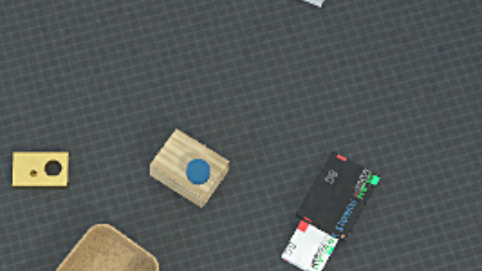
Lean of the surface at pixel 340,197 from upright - 80°
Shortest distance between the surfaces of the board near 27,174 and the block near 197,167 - 4 inches
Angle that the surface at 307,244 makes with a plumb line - 90°
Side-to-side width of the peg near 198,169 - 1 inch
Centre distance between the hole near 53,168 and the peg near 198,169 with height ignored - 6 inches
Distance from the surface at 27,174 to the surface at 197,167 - 7 inches
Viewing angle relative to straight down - 24°
